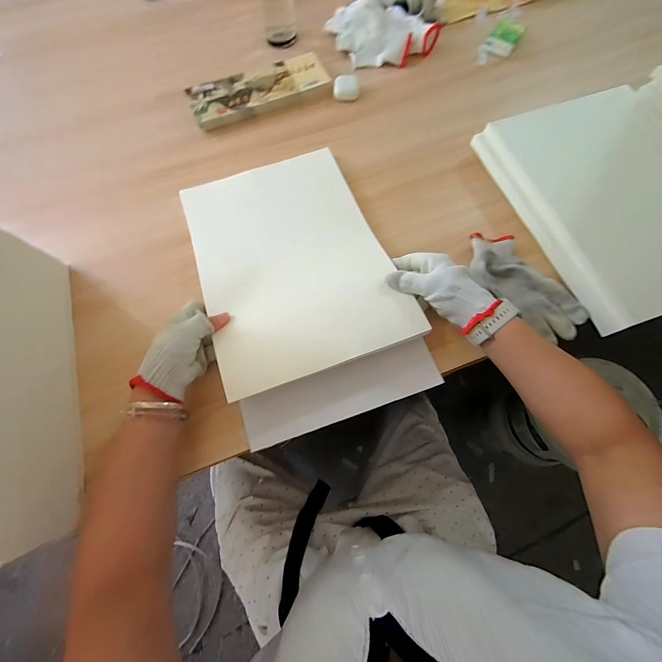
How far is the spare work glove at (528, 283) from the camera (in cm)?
45.1
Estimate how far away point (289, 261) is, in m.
0.441
